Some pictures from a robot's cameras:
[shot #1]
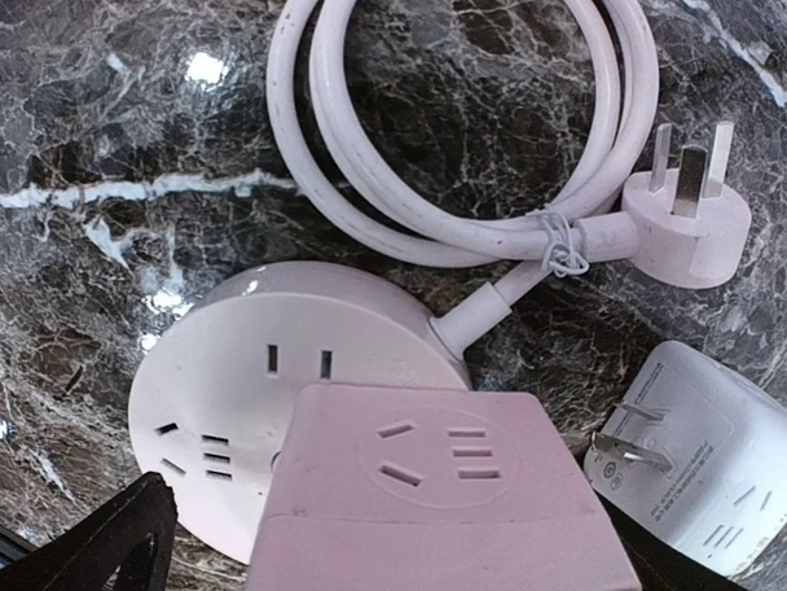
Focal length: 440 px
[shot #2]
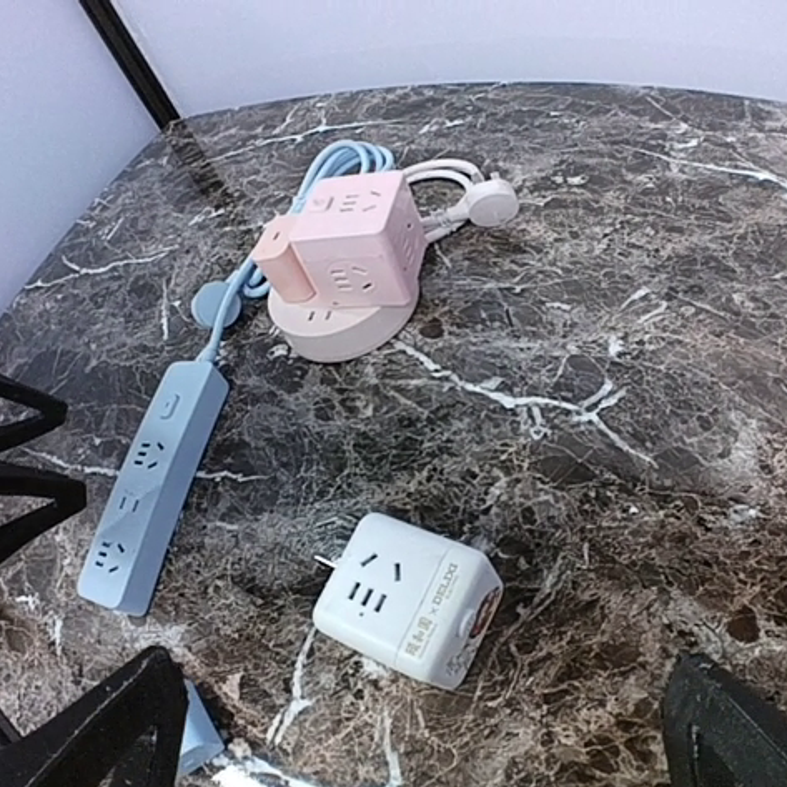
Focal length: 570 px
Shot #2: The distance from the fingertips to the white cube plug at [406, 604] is 0.119 meters.
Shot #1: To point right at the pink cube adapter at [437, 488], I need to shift 0.013 meters to the right and 0.026 meters up.
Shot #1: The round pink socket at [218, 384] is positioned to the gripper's left.
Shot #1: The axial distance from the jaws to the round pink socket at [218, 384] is 0.020 meters.
